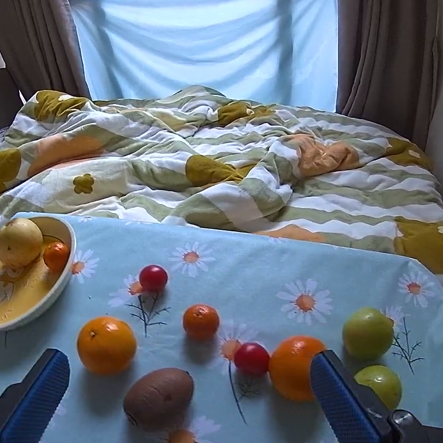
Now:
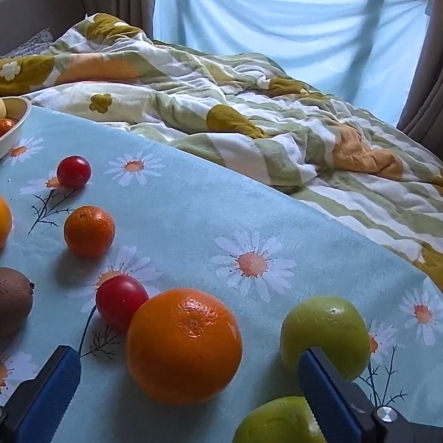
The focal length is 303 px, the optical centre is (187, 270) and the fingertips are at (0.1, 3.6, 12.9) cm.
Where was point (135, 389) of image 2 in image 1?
[283, 402]
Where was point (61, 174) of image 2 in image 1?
[144, 284]
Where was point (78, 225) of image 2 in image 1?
[197, 321]
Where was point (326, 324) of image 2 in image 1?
[366, 326]
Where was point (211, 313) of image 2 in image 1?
[313, 345]
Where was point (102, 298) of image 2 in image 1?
[240, 362]
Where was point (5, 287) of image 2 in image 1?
[176, 382]
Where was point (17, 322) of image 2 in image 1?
[191, 400]
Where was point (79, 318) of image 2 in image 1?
[223, 379]
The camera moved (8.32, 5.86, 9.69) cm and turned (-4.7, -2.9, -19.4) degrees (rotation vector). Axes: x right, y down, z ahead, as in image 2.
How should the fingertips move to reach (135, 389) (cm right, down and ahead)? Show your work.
In image 1: (283, 402)
Lens distortion: too large to triangulate
Depth by eye ≈ 15.7 cm
Right of the camera ≈ -2.8 cm
Down from the camera ≈ 6.6 cm
Offset = (right, down, depth) − fingertips = (-2.8, 6.6, 15.7) − (0.1, 3.6, 12.9) = (-2.9, 3.0, 2.8) cm
Is that point where the fingertips would close? no
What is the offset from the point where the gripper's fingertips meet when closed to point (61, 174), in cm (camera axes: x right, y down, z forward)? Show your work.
In image 1: (144, 284)
Lens distortion: too large to triangulate
Depth by eye ≈ 23.8 cm
Right of the camera ≈ -11.0 cm
Down from the camera ≈ -8.4 cm
Offset = (right, down, depth) − fingertips = (-11.0, -8.4, 23.8) − (0.1, 3.6, 12.9) = (-11.1, -12.0, 10.9) cm
Is that point where the fingertips would close? no
